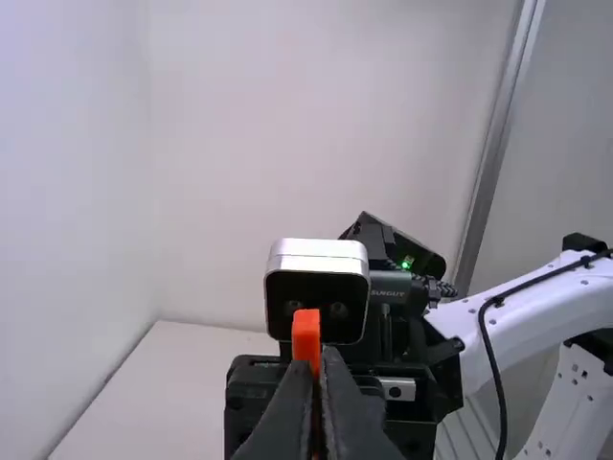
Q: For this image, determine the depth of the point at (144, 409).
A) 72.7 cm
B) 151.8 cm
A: A)
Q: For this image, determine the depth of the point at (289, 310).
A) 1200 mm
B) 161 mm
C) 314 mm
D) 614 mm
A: B)
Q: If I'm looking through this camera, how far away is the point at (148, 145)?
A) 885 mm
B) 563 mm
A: A)
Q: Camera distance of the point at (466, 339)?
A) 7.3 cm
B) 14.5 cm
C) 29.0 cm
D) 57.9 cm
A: C)
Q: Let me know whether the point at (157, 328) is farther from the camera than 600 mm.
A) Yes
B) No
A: A)
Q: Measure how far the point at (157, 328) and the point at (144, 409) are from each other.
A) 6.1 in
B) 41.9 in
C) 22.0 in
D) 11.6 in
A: D)
